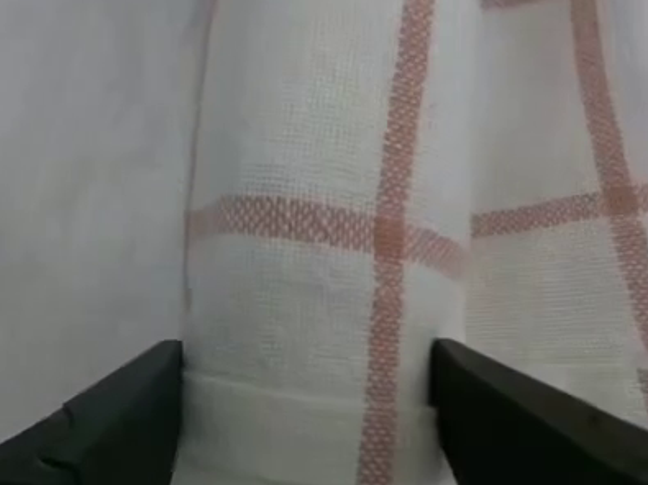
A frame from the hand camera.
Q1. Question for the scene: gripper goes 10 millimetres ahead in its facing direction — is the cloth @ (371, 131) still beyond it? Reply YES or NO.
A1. YES

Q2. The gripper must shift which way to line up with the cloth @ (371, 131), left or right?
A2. right

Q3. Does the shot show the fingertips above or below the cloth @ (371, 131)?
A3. below

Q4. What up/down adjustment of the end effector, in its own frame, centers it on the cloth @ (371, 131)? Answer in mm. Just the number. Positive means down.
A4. -43

